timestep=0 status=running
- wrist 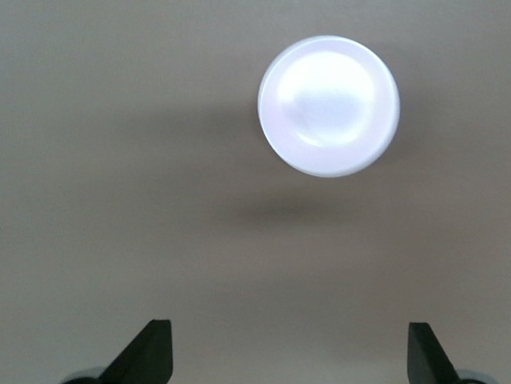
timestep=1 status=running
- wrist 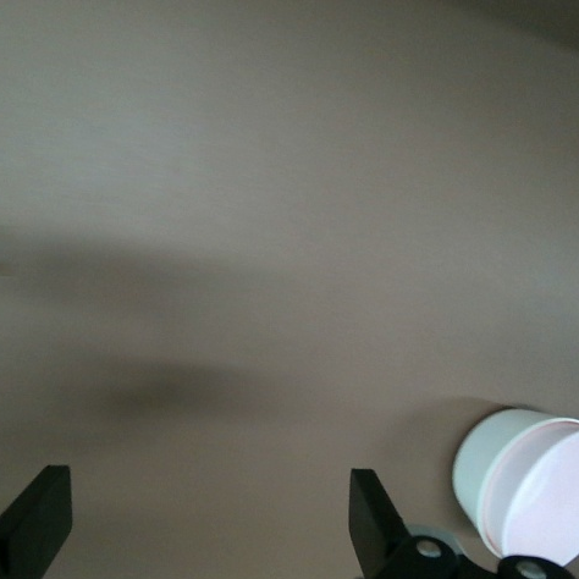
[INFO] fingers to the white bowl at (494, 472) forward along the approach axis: 16.8 centimeters
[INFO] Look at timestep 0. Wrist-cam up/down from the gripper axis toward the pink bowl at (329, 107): Up
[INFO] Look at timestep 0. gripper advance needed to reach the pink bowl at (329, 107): 23.0 centimeters
